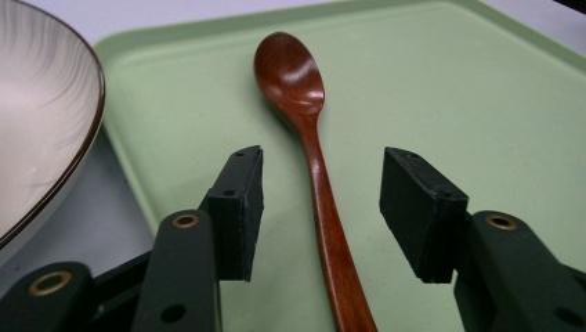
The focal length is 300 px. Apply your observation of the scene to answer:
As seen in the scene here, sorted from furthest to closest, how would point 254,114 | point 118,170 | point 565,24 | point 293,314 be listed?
point 565,24, point 254,114, point 118,170, point 293,314

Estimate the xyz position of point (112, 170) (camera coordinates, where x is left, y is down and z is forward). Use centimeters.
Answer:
(7.8, 0.2, 13.0)

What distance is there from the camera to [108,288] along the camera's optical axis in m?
0.06

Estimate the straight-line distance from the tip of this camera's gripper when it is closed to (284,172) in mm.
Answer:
32

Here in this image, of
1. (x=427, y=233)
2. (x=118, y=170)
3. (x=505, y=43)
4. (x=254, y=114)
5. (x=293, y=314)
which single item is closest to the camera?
(x=427, y=233)

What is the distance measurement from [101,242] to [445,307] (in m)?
0.13

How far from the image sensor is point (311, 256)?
11.8cm

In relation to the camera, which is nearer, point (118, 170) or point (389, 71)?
point (118, 170)

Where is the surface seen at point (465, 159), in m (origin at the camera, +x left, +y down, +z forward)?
(-0.099, -0.003, 0.169)

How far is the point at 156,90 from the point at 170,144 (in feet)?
0.13

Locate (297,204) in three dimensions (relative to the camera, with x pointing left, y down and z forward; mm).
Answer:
(-3, 17, 132)

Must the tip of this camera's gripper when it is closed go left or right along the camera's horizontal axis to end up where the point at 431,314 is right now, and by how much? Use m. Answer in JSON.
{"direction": "right", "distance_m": 0.042}

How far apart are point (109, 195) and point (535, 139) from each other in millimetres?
247

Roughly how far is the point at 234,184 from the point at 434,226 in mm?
50

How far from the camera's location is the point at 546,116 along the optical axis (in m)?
0.21

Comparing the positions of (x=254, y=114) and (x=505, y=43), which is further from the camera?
(x=505, y=43)

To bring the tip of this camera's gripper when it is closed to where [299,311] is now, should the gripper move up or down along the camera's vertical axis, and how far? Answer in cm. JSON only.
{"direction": "down", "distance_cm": 4.5}

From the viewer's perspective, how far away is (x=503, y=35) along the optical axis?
29.8 cm

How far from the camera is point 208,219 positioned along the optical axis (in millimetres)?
69

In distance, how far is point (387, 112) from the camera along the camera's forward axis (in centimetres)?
18.4

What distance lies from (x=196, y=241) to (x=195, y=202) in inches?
2.57

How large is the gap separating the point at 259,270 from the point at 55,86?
122 millimetres

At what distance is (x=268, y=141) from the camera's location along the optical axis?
5.98 inches

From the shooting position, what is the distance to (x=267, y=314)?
10.2 centimetres

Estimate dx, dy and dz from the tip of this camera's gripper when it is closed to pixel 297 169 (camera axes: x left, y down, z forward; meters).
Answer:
(0.008, -0.005, 0.031)

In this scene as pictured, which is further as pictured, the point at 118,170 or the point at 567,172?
the point at 567,172

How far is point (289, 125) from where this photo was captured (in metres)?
0.15
